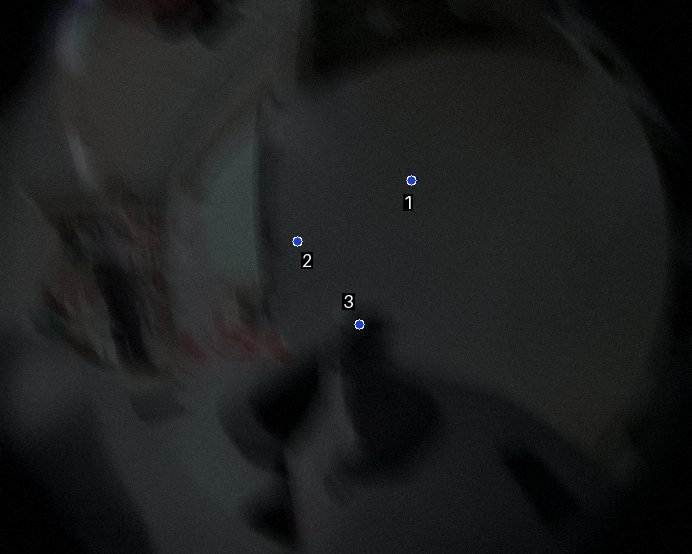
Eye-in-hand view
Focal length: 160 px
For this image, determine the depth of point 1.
approximately 9 centimeters
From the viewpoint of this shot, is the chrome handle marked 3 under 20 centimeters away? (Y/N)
Y
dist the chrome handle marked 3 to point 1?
approximately 10 centimeters
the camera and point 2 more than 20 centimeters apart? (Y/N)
N
